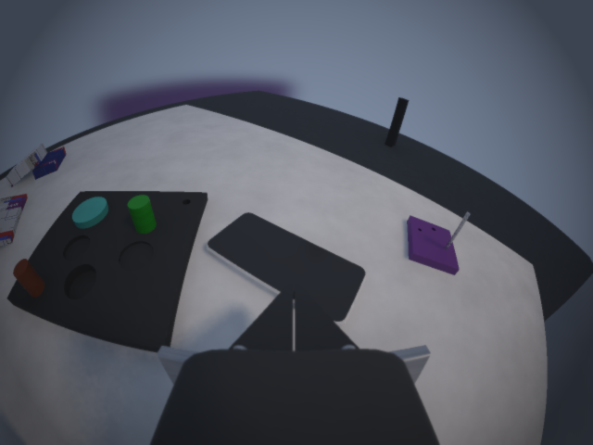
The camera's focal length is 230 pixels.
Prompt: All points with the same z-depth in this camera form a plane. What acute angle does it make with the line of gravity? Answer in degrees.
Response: 39

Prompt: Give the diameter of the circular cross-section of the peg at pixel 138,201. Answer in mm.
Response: 23

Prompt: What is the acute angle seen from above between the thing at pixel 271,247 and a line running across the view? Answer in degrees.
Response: 30

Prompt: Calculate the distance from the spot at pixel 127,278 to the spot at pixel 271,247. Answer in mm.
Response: 136

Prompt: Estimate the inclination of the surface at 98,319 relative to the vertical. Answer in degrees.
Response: 90

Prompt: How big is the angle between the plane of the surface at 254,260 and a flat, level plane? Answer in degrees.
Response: 0

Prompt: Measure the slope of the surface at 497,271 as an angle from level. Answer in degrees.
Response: 0

